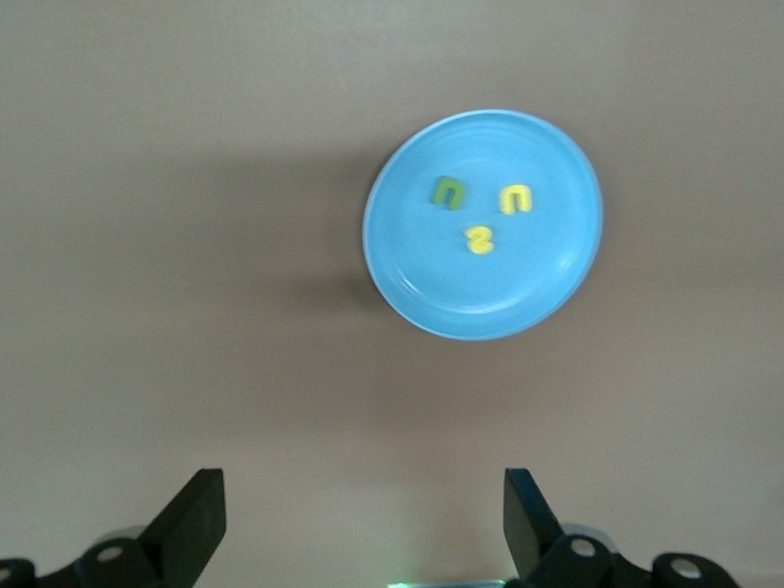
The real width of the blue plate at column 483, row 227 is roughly 19.8 centimeters.
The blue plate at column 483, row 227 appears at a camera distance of 40.7 centimeters.
